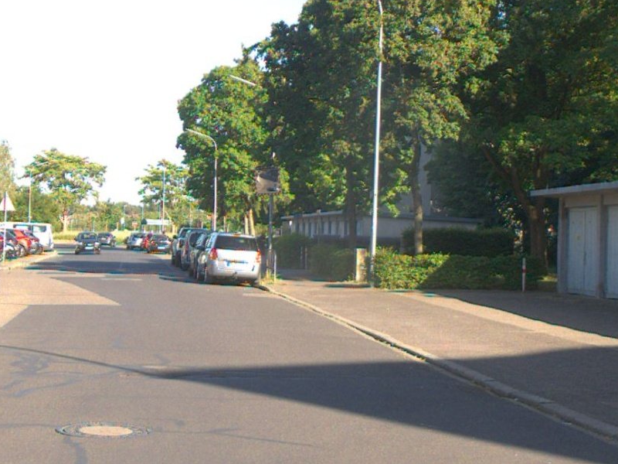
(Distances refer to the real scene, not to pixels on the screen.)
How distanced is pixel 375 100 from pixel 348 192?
6354 mm

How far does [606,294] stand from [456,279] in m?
5.10

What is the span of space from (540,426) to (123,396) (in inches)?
151

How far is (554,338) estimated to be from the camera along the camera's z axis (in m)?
20.8

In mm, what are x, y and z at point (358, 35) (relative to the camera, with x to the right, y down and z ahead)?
(1406, -5474, 36719)

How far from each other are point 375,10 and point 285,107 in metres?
4.43

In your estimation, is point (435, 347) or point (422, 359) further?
point (435, 347)

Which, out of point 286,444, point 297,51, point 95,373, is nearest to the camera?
point 286,444

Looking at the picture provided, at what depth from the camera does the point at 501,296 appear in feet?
109

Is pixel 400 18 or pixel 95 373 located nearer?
pixel 95 373

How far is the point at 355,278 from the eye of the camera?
40644mm

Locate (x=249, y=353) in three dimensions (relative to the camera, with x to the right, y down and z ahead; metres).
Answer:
(-0.81, 1.55, 16.81)

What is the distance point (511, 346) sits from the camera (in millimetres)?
19634

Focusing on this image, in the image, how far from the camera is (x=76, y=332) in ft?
62.4

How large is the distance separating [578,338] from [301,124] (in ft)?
65.0

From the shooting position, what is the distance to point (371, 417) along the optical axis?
36.0ft

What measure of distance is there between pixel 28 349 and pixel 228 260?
22.2 metres

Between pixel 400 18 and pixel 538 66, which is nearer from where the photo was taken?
pixel 400 18

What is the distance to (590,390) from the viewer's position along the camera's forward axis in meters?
13.9

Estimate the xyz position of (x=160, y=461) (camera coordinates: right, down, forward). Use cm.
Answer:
(-102, 151, 854)

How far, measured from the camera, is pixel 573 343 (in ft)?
64.9

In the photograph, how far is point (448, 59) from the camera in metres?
37.1

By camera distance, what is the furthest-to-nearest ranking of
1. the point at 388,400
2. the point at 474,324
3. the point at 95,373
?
the point at 474,324, the point at 95,373, the point at 388,400
